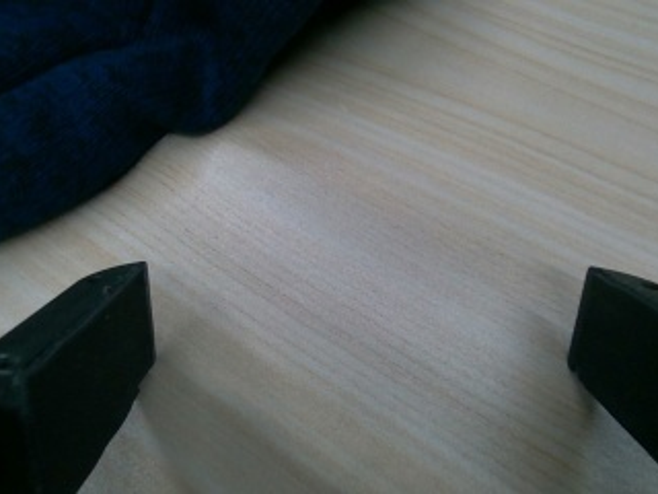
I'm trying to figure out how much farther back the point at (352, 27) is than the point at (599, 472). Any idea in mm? Around 58 mm deeper.
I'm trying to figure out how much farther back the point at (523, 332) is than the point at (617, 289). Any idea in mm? Around 28 mm deeper.
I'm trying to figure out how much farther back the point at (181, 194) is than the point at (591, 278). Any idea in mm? Around 37 mm deeper.
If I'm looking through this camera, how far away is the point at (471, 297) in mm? Depth: 109 mm.
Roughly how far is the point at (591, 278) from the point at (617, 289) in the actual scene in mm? That's roughly 6 mm.
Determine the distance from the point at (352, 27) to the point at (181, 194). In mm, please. Looks like 82 mm.
